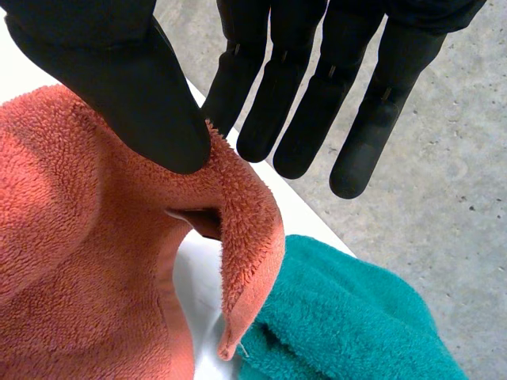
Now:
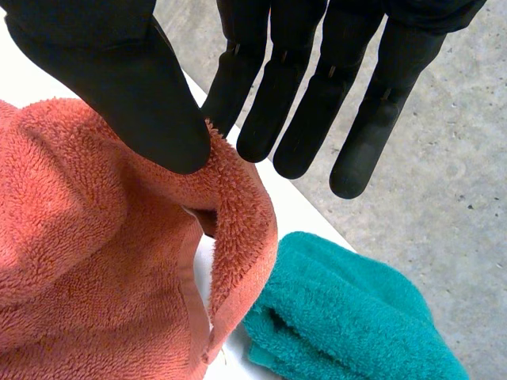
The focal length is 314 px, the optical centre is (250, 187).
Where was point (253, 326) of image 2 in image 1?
[243, 343]
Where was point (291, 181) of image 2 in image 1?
[288, 182]
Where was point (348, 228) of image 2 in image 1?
[345, 230]
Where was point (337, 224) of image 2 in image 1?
[334, 226]
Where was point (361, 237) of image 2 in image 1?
[359, 239]
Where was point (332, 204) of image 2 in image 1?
[329, 205]
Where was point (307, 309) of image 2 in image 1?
[304, 325]
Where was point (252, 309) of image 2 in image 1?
hidden
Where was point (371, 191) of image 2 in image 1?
[369, 192]
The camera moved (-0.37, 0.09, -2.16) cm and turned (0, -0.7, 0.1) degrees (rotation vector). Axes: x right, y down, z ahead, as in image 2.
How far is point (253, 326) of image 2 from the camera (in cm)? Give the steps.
Same point in image 1: (243, 343)
Lens distortion: small
Corrected for the turn = (243, 343) rotated by (0, 0.7, -0.1) degrees = (247, 343)
Parallax in y = 343 - 326 = 17 px
Pixels from centre = 343 - 187 = 156 px
Depth = (focal length * move down - pixels from centre * move ahead) / parallax = (314 * 0.09 - 156 * (-2.16)) / 17 = (28.26 - (-336.96)) / 17 = 365.22 / 17 = 21.5 cm
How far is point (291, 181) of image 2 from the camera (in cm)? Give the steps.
Same point in image 1: (288, 182)
Lens distortion: small
Corrected for the turn = (288, 182) rotated by (0, 0.7, -0.1) degrees = (292, 182)
Parallax in x = 292 - 291 = 1 px, too small to triangulate
Estimated depth ~ 63.6 cm
